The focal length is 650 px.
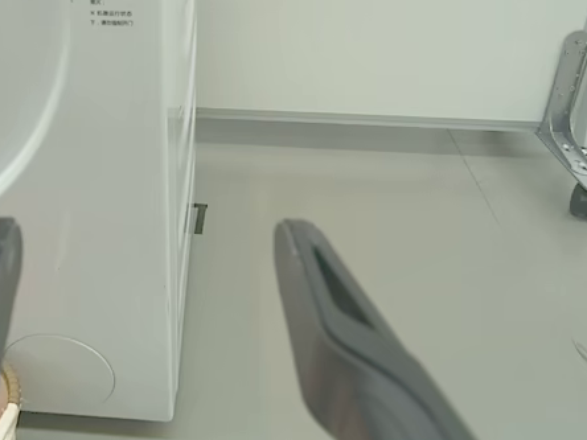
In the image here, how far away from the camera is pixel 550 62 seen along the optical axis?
3.534 ft

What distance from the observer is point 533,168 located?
3.820 ft

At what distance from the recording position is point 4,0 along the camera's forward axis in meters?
0.381

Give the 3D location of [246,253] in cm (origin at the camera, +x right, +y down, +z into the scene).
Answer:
(-6.4, 4.4, 88.5)

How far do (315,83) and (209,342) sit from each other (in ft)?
1.655

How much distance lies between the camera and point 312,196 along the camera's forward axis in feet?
3.358

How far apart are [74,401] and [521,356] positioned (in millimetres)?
487

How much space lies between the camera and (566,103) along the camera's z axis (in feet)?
3.648

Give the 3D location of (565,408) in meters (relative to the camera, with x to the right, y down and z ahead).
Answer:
(0.259, 0.185, 0.740)

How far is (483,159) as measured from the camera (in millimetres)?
1173

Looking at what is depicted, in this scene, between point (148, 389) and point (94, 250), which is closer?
point (94, 250)

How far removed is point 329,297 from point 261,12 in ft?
3.152

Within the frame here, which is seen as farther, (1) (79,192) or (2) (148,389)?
(2) (148,389)

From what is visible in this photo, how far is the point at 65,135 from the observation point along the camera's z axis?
0.421 metres

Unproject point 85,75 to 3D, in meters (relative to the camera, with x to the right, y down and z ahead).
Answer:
(-0.132, -0.093, 0.399)

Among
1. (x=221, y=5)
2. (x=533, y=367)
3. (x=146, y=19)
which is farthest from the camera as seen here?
(x=221, y=5)

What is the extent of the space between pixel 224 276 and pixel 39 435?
313 millimetres

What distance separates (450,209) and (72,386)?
64.7 centimetres

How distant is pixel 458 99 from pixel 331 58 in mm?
210

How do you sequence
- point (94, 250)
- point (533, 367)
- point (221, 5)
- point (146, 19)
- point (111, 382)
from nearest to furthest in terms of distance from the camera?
point (146, 19) < point (94, 250) < point (111, 382) < point (533, 367) < point (221, 5)

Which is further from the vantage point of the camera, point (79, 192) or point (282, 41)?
point (282, 41)

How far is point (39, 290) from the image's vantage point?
49.8cm

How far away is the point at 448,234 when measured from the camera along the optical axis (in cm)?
98.2
